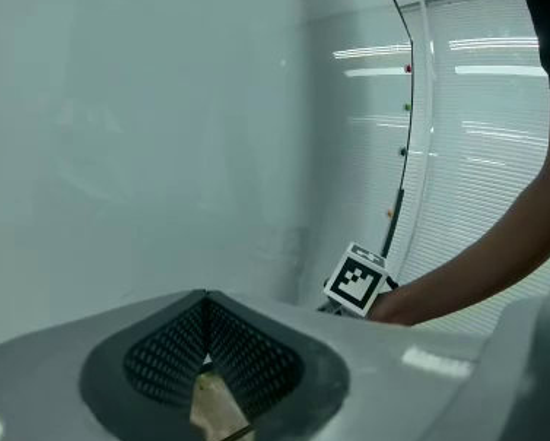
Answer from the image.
Prompt: If you stretched a string from the point at (40,211) straight to the point at (334,308), how long would it be?
Response: roughly 0.373 m

Prompt: Which of these is closer to the viewer: the point at (350,294) or the point at (56,219)?
Response: The point at (56,219) is in front.

Prompt: Distance from camera to the point at (334,308) minus distance to the point at (239,338): what is it?
Response: by 0.225 m

Prompt: Tell which is farther away: the point at (40,211) or the point at (382,231).
Response: The point at (382,231) is farther.

